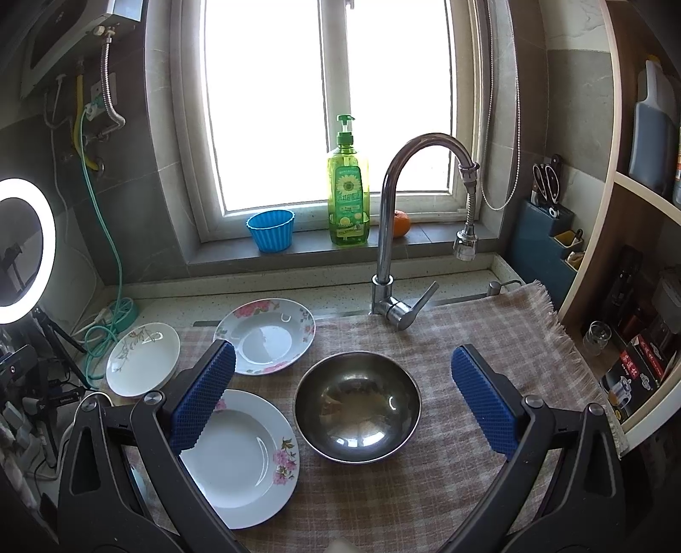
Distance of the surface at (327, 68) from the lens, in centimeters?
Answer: 46
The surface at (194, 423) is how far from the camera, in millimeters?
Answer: 70
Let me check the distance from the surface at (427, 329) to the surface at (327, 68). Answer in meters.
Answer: 0.59
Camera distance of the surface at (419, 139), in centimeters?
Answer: 33
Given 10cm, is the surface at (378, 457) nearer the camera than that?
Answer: no
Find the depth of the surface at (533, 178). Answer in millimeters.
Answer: 497
